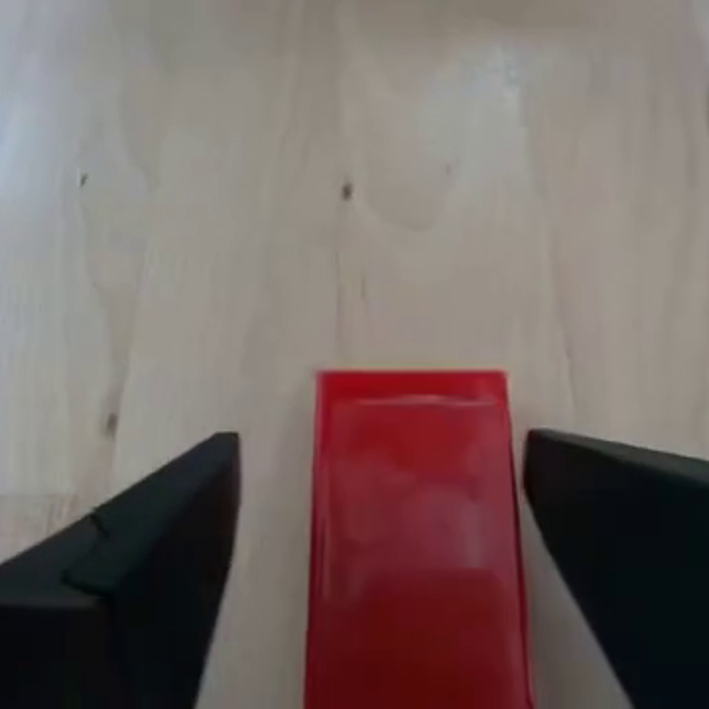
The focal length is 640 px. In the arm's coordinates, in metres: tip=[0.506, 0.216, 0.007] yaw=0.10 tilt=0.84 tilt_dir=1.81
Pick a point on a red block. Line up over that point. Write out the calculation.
Red block: at (414, 522)
Where the gripper would land: (393, 461)
Offset right in the picture ≈ 0.003 m
Offset up in the picture ≈ -0.010 m
Picture right, in the arm's axes = (cos(yaw), sin(yaw)) = (cos(0.10), sin(0.10)) = (0.995, 0.100)
Picture up, in the arm's axes = (-sin(yaw), cos(yaw)) = (-0.100, 0.995)
Move = offset right × picture right + offset up × picture up = 0.003 × (0.995, 0.100) + (-0.010) × (-0.100, 0.995) = (0.004, -0.010) m
Goal = tip + move = (0.506, 0.216) + (0.004, -0.010) = (0.510, 0.206) m
Length of the move = √(0.004² + (-0.010)²) = 0.011 m
Lined up already (within 0.02 m)? 0.011 < 0.02, so yes
